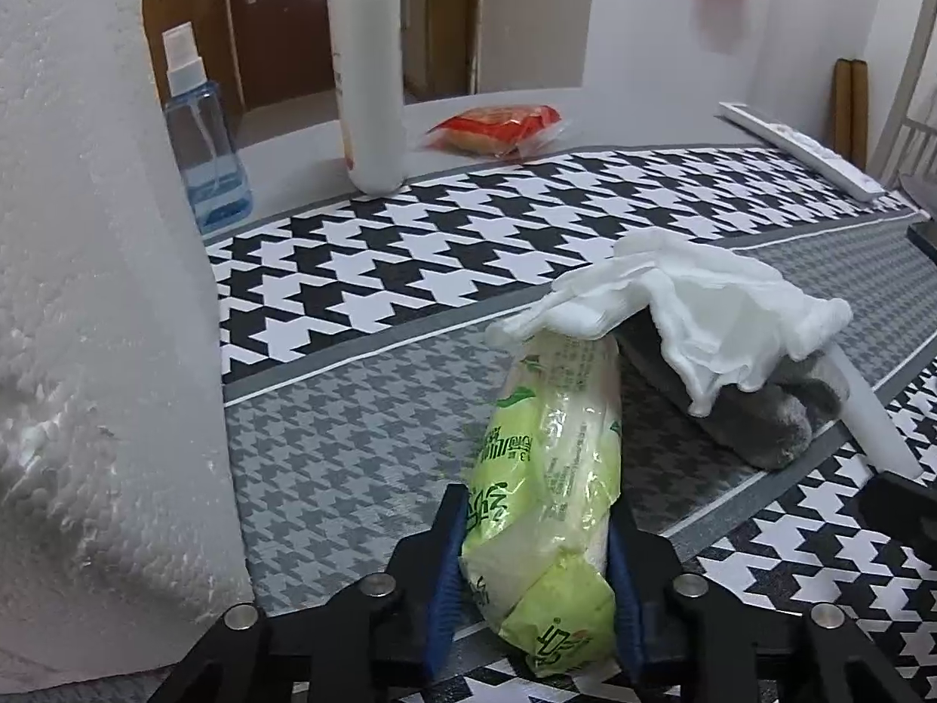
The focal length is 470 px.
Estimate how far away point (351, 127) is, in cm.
20.7
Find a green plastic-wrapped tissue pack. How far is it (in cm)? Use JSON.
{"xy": [548, 470], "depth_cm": 10.0}
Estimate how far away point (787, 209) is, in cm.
27.4
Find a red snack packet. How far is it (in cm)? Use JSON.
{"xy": [501, 132], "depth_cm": 26.6}
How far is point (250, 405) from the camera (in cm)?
14.6
